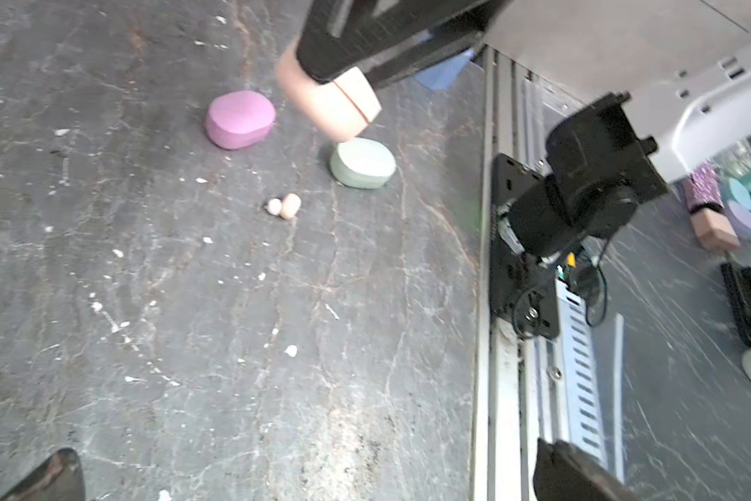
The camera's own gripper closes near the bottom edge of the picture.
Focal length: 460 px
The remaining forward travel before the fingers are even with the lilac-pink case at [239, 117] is 32 cm.
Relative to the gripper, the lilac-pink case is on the left.
